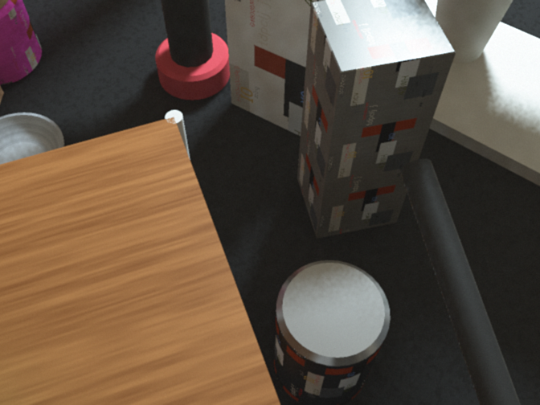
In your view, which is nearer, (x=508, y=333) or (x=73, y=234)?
(x=73, y=234)

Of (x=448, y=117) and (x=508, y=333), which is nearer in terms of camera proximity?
(x=508, y=333)

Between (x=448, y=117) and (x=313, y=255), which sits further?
(x=448, y=117)

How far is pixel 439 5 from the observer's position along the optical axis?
0.61 m

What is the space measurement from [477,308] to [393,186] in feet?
0.49

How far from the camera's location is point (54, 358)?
0.31m

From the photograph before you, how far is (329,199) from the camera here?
1.639 ft

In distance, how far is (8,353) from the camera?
0.31 metres

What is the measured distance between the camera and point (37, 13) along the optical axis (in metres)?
0.72

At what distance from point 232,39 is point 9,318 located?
13.33 inches

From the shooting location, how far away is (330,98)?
412 mm

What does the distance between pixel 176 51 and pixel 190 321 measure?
1.179 ft

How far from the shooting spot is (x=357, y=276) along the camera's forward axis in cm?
40.8

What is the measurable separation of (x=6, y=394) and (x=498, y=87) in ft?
1.77

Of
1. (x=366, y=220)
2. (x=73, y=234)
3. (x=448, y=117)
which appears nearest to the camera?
(x=73, y=234)

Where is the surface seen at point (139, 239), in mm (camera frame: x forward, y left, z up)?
(352, 77, -21)

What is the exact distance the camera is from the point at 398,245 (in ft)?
1.80

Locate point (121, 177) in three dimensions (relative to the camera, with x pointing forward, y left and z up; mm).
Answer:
(376, 93, 15)

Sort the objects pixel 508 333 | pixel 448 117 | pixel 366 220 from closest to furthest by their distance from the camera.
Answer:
pixel 508 333 < pixel 366 220 < pixel 448 117

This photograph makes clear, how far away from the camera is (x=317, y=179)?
0.50 m

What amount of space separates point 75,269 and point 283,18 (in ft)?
0.92

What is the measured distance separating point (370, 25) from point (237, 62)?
20.7 cm

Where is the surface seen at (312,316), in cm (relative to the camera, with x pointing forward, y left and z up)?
(39.2, -2.8, -7.3)
